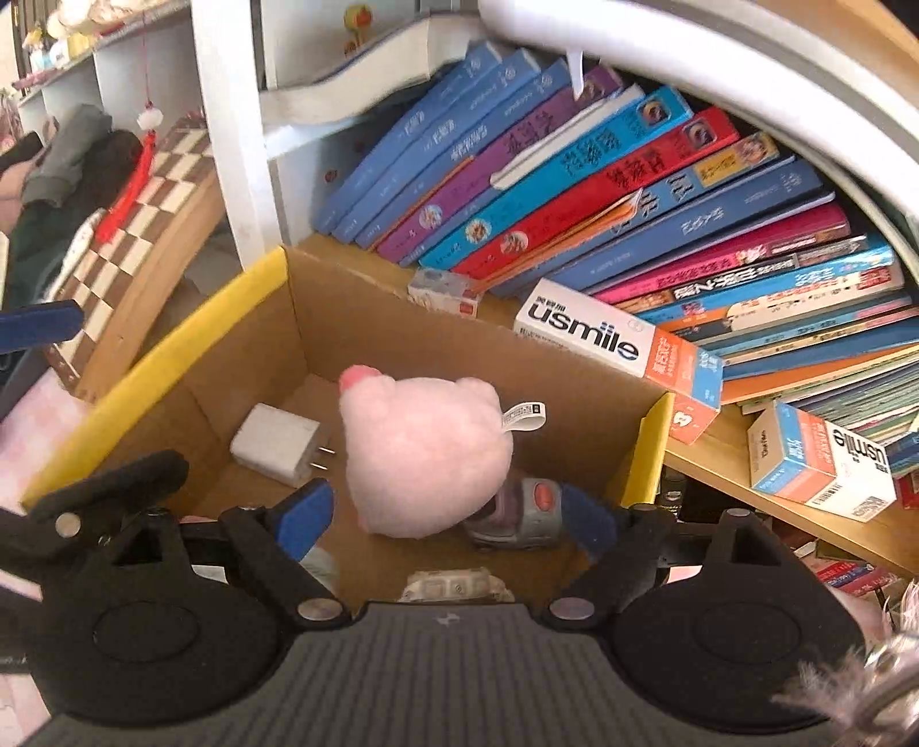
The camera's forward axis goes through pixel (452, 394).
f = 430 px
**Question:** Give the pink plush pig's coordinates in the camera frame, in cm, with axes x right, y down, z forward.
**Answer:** -0.6, 2.6, 17.4

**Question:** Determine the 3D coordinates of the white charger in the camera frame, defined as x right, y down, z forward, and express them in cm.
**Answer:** -10.3, 3.9, 25.3

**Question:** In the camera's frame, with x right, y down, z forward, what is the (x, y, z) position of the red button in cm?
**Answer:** 5.5, 6.4, 22.6

